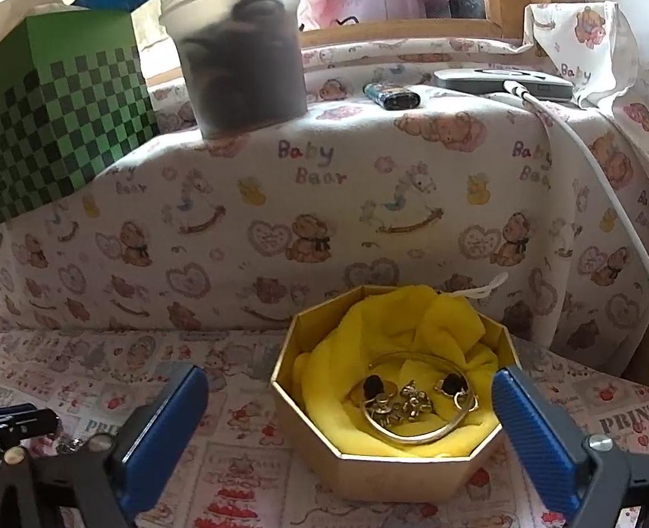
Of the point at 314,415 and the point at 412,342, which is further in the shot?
the point at 412,342

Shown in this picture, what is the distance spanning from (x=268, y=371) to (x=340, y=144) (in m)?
0.151

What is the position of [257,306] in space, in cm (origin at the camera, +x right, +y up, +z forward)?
(-4.9, -3.0, 25.4)

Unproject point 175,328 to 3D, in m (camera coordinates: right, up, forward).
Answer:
(-0.128, -0.054, 0.279)

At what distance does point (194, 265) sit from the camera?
0.238 metres

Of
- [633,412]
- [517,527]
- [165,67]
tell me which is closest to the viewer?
[517,527]

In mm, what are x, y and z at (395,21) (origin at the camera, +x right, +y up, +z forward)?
(63, 230, 273)

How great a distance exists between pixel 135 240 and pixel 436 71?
264 millimetres

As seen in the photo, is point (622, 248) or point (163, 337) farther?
point (163, 337)

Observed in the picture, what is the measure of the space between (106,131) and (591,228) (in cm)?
35.6

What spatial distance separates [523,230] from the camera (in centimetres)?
19.9

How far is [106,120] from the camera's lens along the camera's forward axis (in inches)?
8.56

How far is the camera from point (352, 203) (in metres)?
0.197

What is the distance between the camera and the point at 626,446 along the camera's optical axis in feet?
0.420

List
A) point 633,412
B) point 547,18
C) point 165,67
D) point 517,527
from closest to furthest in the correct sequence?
point 517,527, point 633,412, point 547,18, point 165,67

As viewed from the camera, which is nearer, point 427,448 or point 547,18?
point 427,448

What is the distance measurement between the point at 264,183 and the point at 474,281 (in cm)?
14.7

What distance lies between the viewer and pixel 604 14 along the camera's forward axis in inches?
5.38

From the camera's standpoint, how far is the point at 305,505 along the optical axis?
142mm

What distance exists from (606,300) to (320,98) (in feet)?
0.939

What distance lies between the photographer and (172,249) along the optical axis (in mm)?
233

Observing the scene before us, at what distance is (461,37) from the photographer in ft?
0.841
